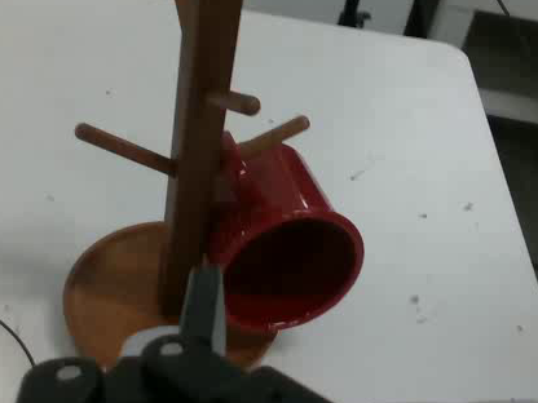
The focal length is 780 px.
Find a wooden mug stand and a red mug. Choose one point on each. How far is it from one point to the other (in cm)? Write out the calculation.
Wooden mug stand: pixel (127, 280), depth ≈ 53.7 cm
Red mug: pixel (289, 255), depth ≈ 53.6 cm
Gap in the image plane ≈ 11.2 cm
Depth gap = 53.7 − 53.6 = 0.1 cm
Distance = √(gap in the image plane² + depth gap²) = √(11.2² + 0.1²) = 11.2 cm
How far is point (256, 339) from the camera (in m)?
0.514
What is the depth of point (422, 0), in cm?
159.8
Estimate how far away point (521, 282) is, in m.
0.628
